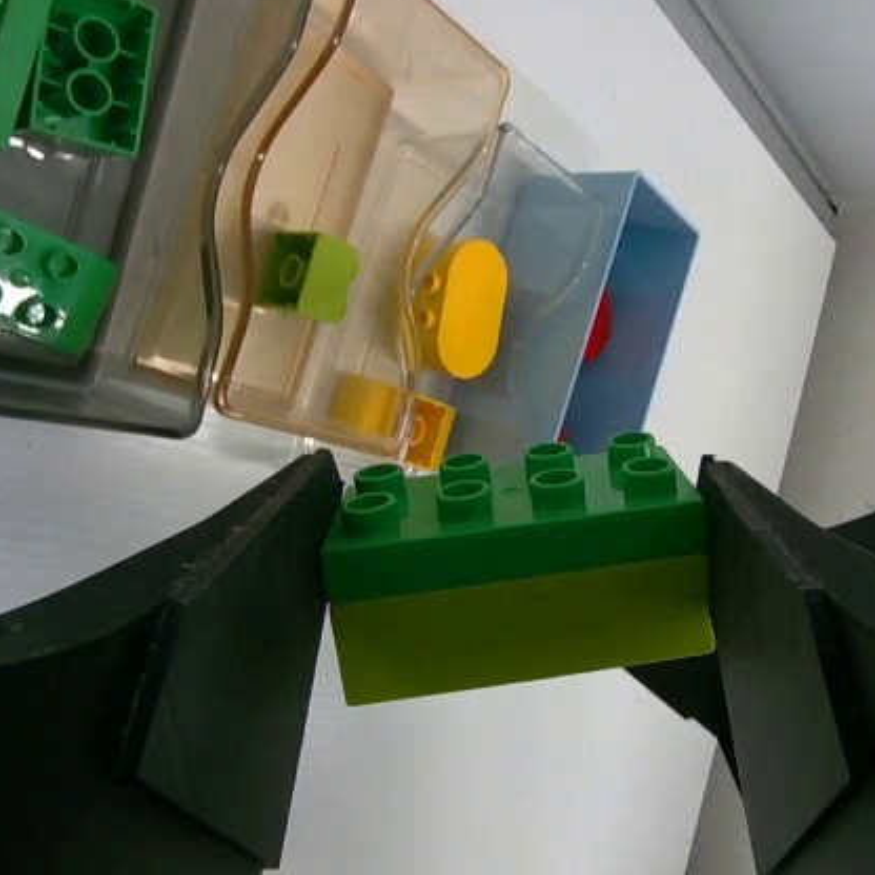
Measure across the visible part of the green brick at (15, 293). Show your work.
Real size ≈ 3.1 cm
Edge pixels: (0, 328), (43, 230)
Size in pixels = √((43 − 0)² + (328 − 230)²) = 107 px
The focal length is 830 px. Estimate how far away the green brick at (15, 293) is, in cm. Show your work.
Depth = focal length × real size ÷ size in pixels = 830 × 3.1 ÷ 107 = 24.0 cm
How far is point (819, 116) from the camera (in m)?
0.735
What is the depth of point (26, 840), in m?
0.064
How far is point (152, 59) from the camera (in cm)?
28.1
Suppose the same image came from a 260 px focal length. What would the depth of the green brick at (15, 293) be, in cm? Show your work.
Depth = focal length × real size ÷ size in pixels = 260 × 3.1 ÷ 107 = 7.5 cm
